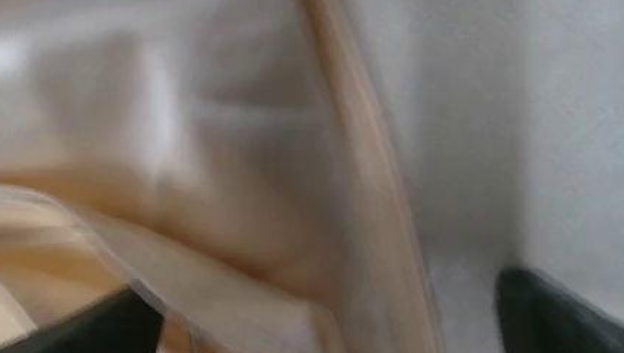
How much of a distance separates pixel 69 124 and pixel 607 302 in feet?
0.429

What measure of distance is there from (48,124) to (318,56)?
61 mm

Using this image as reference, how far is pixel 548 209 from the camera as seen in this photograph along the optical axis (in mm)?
139

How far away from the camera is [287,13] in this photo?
5.08 inches

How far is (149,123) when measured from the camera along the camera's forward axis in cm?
13.9

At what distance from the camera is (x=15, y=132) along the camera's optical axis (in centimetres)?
14.4

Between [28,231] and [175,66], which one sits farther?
[28,231]

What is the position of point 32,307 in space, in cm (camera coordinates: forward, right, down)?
(15.4, -6.5, 3.1)

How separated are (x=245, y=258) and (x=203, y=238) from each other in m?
0.010

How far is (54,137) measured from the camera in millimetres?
144

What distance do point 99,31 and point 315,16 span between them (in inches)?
1.75

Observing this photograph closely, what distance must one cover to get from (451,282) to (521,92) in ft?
0.163

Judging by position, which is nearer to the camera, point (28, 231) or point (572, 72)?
point (572, 72)

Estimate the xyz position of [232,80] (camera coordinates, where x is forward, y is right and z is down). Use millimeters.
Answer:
(134, -16, -20)

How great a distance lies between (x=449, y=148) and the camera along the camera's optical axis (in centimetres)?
13.9

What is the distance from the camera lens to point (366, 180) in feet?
0.463

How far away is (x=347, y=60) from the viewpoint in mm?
134

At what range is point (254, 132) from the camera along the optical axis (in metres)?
0.137

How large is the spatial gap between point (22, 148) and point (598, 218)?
131 millimetres

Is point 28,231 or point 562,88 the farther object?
point 28,231

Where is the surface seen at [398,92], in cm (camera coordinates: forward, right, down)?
(13.7, 1.9, -1.8)
